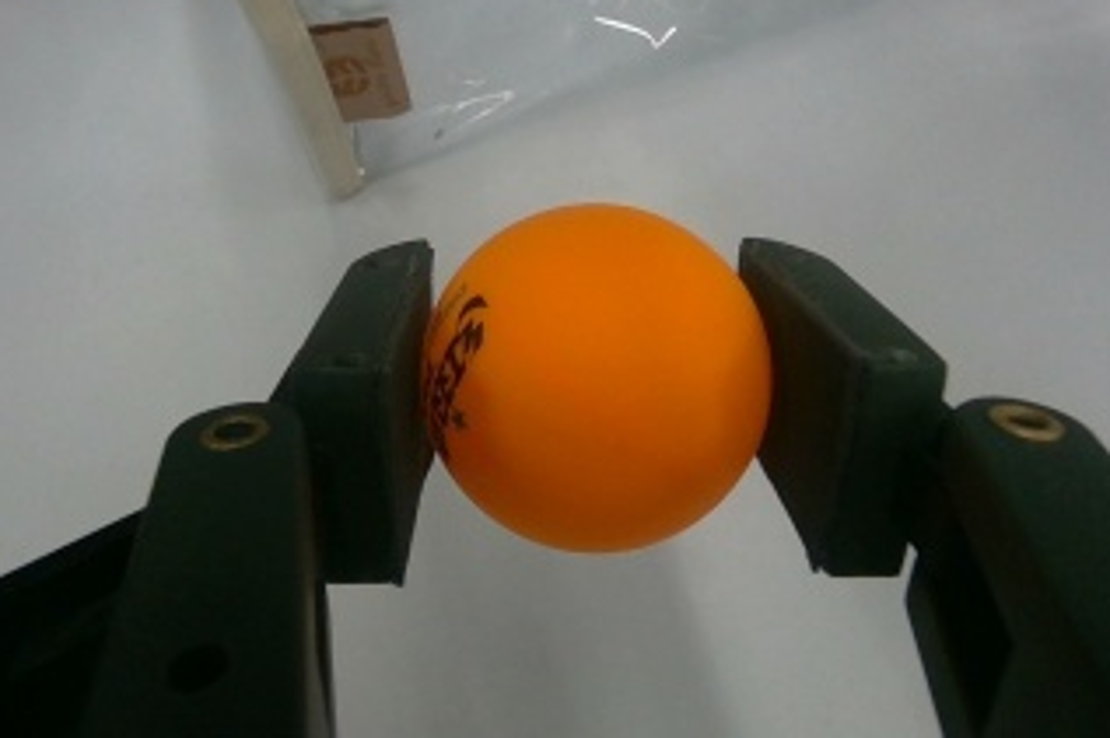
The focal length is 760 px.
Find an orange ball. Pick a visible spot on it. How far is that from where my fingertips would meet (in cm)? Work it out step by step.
Where the fingertips would meet: at (591, 362), depth ≈ 11.2 cm
Orange ball: at (597, 355), depth ≈ 8.3 cm
Ahead = object depth − fingertip depth = 8.3 − 11.2 = -2.9 cm
Right of the fingertips ≈ -0.2 cm
Down from the fingertips ≈ -0.2 cm
Total distance = √(ahead² + right² + down²) = √((-2.9)² + (-0.2)² + (-0.2)²) = 2.9 cm
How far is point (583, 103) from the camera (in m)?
0.213
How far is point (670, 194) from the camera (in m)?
0.203
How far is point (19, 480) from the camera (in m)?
0.206
